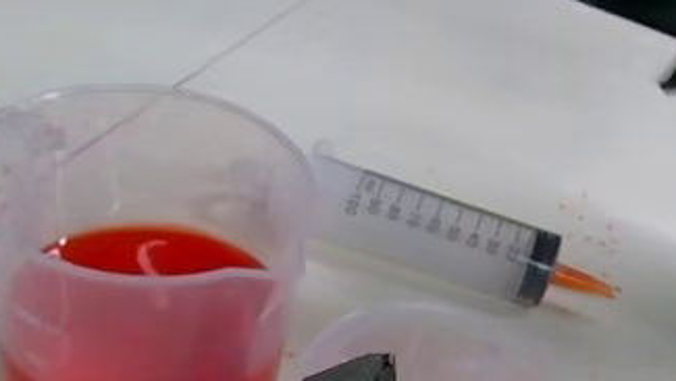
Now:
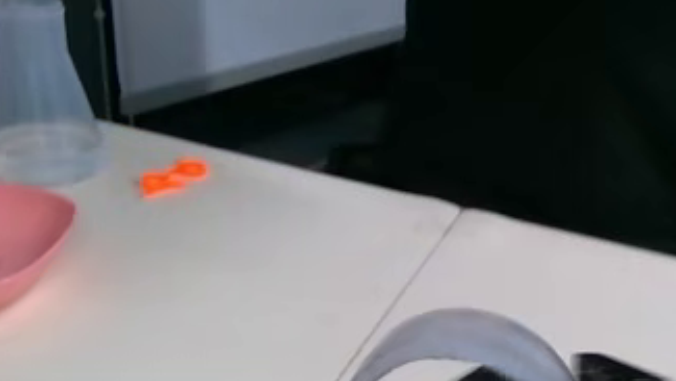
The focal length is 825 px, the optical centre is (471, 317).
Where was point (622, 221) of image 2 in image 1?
out of view
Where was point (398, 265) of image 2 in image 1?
out of view
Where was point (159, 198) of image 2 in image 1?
out of view
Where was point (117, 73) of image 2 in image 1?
out of view
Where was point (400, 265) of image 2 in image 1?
out of view
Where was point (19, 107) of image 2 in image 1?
out of view
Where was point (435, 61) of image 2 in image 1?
out of view
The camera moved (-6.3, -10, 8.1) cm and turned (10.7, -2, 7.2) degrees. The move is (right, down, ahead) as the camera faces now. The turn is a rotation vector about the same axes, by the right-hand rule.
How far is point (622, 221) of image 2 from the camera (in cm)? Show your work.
In image 1: out of view, so can't triangulate
Estimated depth ≈ 76.0 cm
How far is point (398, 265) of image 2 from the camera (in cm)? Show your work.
In image 1: out of view, so can't triangulate
Estimated depth ≈ 60.8 cm
